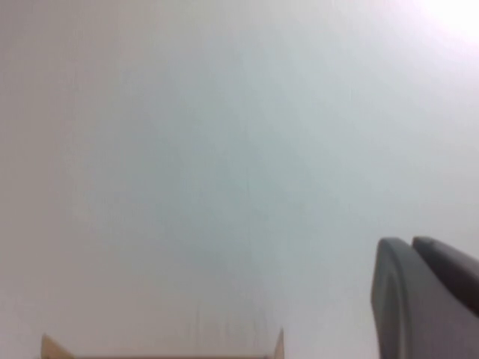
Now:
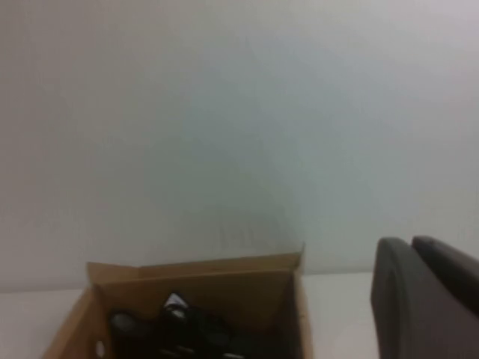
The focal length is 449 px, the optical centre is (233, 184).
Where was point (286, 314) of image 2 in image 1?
out of view
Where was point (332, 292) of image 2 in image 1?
out of view
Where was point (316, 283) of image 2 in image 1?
out of view
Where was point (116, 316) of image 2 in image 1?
out of view
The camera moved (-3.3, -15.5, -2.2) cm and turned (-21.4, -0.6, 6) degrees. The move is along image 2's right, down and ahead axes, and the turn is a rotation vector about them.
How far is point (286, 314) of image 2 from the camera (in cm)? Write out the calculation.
In image 1: out of view, so can't triangulate
Depth by eye: about 66.6 cm
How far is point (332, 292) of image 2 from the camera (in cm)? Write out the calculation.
In image 1: out of view, so can't triangulate
Depth by eye: about 78.6 cm
